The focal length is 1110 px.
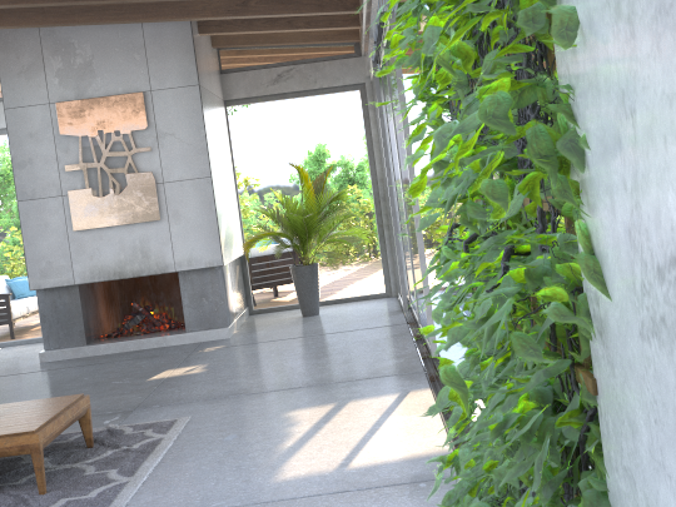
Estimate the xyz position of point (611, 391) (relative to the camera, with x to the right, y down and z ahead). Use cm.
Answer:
(31, 15, 124)

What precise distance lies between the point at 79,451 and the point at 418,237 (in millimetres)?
3115

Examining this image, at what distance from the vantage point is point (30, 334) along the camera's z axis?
1400cm

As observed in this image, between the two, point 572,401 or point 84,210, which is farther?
point 84,210

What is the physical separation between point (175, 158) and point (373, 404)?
5.28 m

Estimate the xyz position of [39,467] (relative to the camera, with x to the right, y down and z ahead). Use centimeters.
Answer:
(-157, 113, 594)

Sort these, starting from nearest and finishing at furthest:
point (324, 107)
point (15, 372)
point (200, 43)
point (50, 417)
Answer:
1. point (50, 417)
2. point (15, 372)
3. point (200, 43)
4. point (324, 107)

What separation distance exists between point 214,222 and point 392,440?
5.97 meters

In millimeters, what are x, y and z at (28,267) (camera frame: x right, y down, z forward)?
(-3240, 142, 11789)

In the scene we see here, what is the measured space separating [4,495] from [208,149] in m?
6.11

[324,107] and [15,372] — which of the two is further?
[324,107]

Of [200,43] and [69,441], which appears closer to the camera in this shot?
[69,441]

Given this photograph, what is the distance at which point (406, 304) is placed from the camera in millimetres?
12011

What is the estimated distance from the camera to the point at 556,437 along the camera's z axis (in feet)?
4.83

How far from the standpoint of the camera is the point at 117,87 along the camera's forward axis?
38.2ft

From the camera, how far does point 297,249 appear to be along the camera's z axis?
1283 centimetres

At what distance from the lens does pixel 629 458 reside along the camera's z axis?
1.19 m

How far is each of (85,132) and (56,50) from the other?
899 mm

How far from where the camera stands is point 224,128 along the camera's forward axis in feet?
44.1

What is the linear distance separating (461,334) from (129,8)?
10.00 meters

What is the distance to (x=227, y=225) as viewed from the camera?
12.5 meters

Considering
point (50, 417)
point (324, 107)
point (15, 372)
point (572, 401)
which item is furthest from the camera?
point (324, 107)

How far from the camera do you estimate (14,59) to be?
38.3ft
